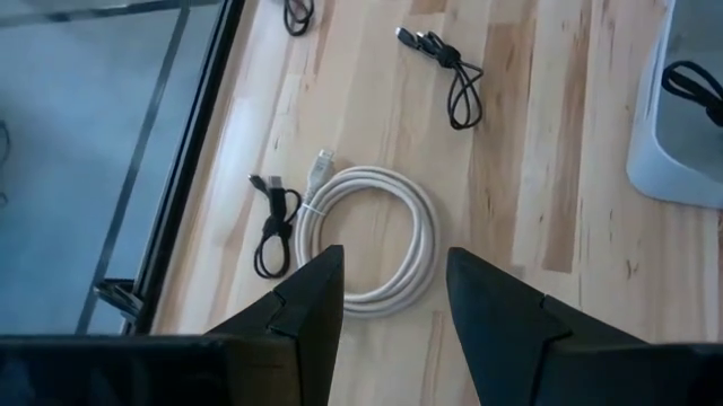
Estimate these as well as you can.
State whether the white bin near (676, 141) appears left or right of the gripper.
right

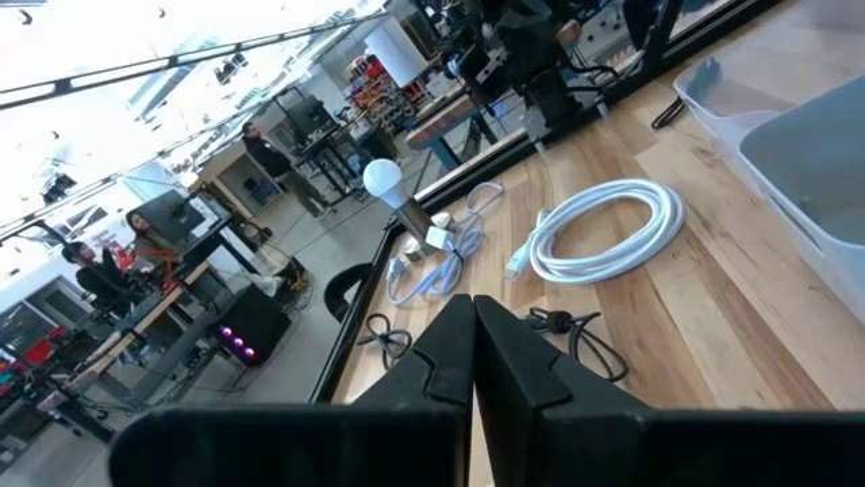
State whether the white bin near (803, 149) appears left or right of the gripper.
right

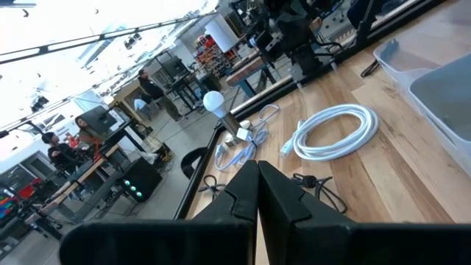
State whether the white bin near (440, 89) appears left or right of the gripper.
right

